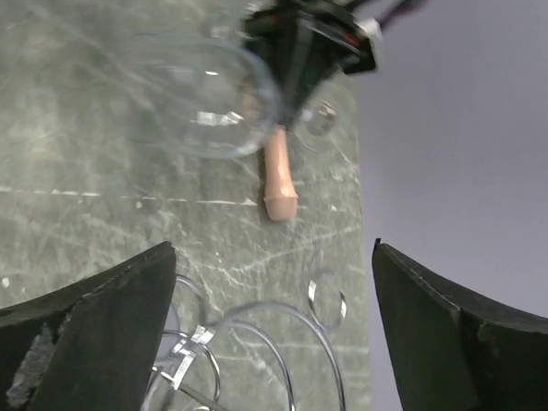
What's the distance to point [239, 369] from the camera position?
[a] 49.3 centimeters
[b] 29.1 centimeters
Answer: [a] 49.3 centimeters
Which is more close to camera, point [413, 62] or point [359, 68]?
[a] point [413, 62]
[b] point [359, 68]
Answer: [b] point [359, 68]
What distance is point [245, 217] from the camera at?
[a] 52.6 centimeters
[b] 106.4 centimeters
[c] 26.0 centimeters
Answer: [a] 52.6 centimeters
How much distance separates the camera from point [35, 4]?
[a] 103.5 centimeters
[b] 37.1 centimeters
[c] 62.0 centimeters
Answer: [b] 37.1 centimeters
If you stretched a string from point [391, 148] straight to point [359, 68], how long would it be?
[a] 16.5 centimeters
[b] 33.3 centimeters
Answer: [b] 33.3 centimeters
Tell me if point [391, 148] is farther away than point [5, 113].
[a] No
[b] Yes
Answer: [b] Yes
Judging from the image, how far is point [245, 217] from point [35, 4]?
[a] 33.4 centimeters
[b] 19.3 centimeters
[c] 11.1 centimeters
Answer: [a] 33.4 centimeters
